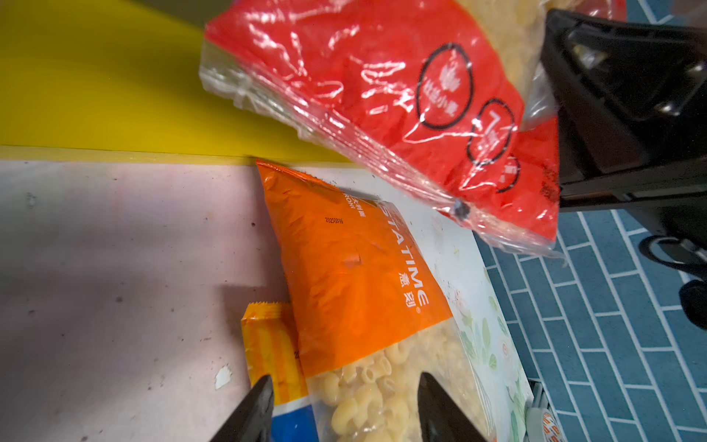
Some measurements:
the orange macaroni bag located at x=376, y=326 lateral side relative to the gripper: right
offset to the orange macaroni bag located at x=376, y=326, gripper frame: right: 2.5 cm / down: 3.9 cm / forward: 6.8 cm
